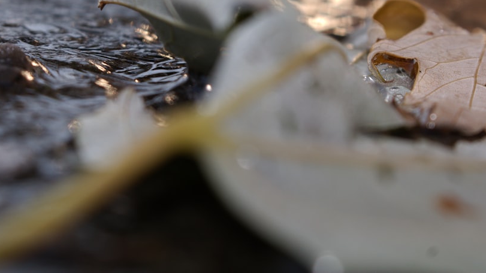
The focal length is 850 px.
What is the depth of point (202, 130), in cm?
13.4
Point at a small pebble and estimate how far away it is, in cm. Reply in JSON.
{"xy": [5, 69], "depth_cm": 18.6}
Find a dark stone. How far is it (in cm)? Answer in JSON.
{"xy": [5, 57], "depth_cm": 19.1}
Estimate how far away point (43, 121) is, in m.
0.169
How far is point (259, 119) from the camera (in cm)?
13.8
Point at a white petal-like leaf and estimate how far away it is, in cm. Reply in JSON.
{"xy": [112, 130], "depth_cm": 15.3}
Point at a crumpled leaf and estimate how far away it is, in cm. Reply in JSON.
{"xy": [299, 93], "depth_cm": 14.4}
